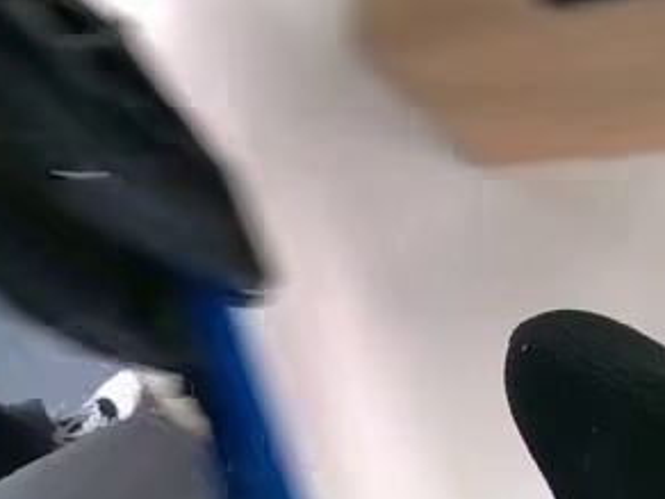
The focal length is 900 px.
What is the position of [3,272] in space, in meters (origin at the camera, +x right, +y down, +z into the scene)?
(-0.048, 0.003, 0.124)

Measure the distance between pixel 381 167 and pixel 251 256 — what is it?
0.109 metres

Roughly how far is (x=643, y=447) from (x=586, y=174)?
5.41 inches

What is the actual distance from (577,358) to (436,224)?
0.132m

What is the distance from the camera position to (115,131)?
11.8cm

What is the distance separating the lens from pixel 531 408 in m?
0.101

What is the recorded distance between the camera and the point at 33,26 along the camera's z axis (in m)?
0.114

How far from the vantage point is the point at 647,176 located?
20.5 cm

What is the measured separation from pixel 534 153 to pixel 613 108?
31 mm

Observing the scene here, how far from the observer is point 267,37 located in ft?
0.858

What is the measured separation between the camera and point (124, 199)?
0.120 metres

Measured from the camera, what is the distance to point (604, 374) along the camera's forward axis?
88 mm

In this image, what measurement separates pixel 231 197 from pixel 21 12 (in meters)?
0.039

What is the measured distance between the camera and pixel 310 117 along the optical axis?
9.72 inches

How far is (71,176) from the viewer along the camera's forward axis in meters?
0.119

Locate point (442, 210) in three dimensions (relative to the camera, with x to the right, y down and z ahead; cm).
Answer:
(2.6, -0.9, 22.4)

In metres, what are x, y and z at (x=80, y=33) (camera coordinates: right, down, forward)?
(-0.035, -0.030, 0.121)
